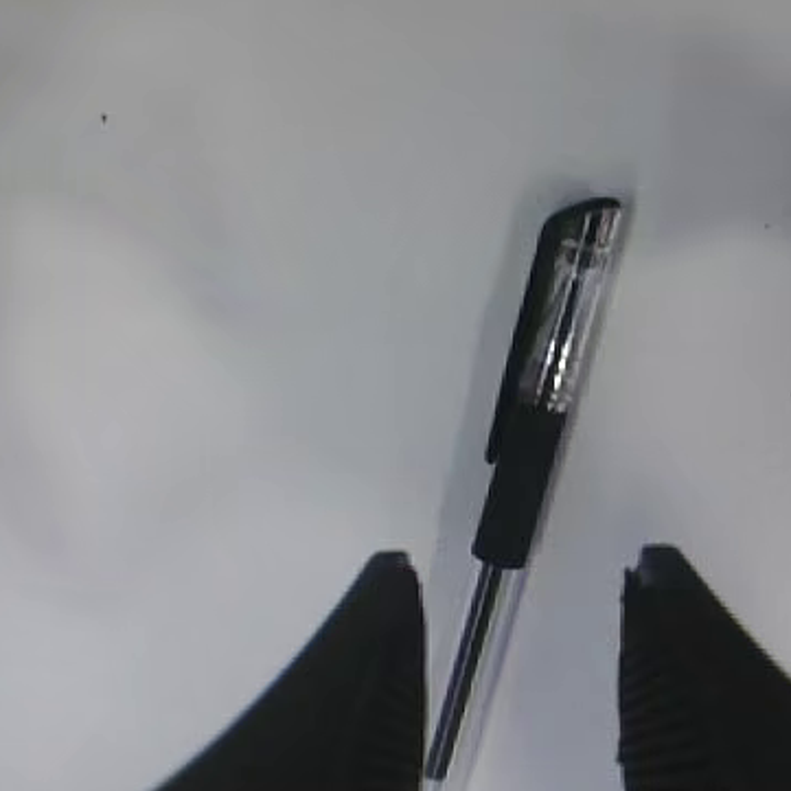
the pen at (570,270) horizontal side vs hand = Right.
fingers to the pen at (570,270) forward along the gripper's pointing direction = 0.080m.
